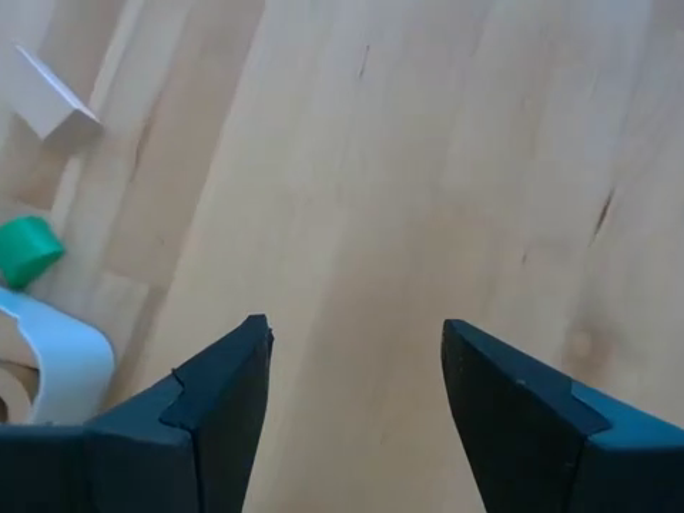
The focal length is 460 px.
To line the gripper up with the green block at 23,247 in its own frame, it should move 18.9 cm left and 3.2 cm down.
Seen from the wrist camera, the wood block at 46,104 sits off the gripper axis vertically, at 5.0 cm up.
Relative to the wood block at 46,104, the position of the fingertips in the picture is lower.
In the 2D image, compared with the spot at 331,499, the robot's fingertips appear higher.
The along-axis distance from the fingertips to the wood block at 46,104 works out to 19.5 cm.
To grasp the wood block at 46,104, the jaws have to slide left.
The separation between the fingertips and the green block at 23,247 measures 25.5 cm.
